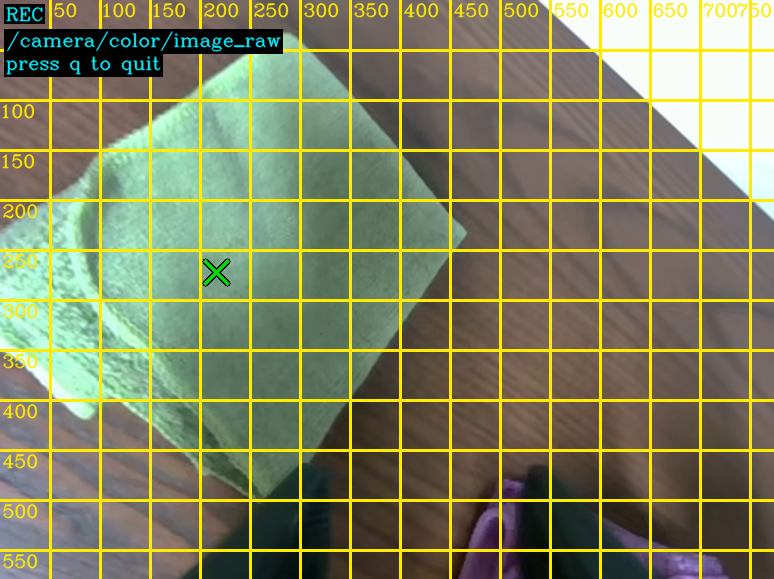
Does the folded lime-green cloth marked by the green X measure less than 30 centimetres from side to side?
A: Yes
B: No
A
